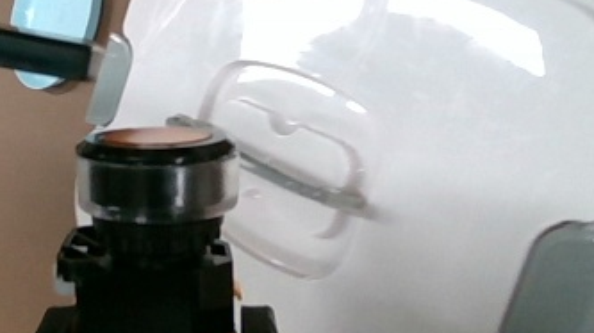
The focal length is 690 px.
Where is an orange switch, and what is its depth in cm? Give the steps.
Location: (157, 196)
Edges: (78, 295), (235, 290)
Apparent span = √((235 - 78)² + (295 - 290)²) = 157 px
Physical span ≈ 3.2 cm
Distance = focal length × physical span / apparent span = 690 × 3.2 / 157 = 14.1 cm
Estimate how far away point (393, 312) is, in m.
0.299
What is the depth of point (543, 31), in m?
0.270
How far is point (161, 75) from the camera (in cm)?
43.9
